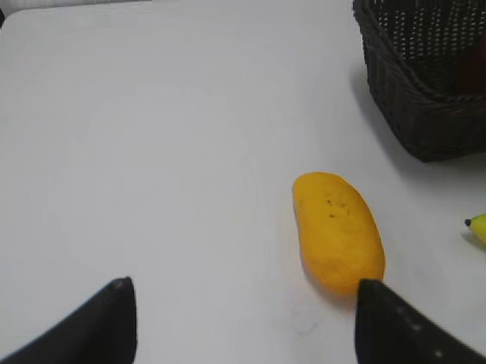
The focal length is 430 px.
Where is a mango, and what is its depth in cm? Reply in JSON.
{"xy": [337, 231], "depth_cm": 32.2}
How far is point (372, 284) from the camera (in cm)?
11.2
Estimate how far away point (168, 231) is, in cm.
37.7
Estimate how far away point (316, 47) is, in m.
0.556
